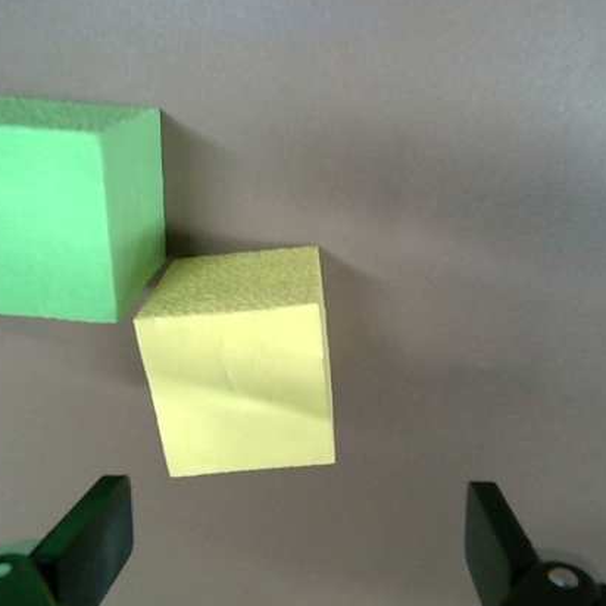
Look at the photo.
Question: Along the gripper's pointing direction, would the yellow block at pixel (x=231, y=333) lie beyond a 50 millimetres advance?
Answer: No

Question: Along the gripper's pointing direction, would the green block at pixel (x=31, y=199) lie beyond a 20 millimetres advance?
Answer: No

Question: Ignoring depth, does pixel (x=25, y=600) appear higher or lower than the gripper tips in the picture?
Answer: Lower

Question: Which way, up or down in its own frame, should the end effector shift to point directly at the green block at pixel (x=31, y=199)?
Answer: Up

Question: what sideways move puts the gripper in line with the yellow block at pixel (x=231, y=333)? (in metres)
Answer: 0.023 metres left

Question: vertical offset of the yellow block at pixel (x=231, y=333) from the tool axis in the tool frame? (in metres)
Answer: 0.048 metres up

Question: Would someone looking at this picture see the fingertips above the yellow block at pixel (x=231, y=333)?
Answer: No

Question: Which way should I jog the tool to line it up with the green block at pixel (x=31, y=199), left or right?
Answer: Left

